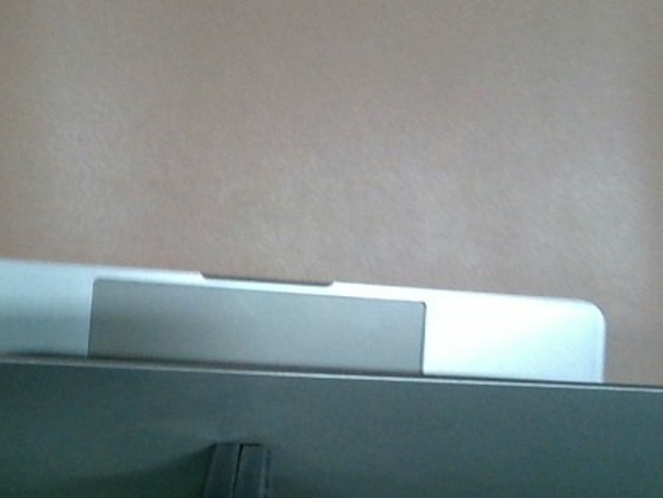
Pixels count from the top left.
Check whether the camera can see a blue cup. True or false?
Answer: false
Do you think the surface at (x=394, y=402) or the surface at (x=659, y=35) is closer to the camera? Reply in plain English.
Answer: Going with the surface at (x=394, y=402).
Judging from the image, how far is the surface at (x=551, y=196) from the trackpad @ (x=260, y=330) in m? Reply in plain English.
Answer: 0.146 m or so.
